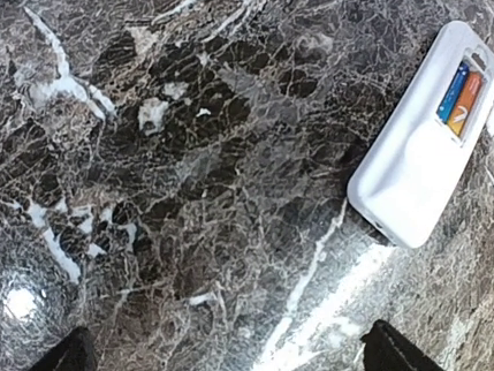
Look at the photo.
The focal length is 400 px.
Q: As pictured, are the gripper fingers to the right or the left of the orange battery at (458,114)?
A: Left
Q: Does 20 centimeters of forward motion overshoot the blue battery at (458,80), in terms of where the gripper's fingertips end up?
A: Yes
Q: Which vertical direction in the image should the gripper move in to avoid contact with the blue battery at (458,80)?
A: Down
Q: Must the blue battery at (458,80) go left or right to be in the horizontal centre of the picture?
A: Left
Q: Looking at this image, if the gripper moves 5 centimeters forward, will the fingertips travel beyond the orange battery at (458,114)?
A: No
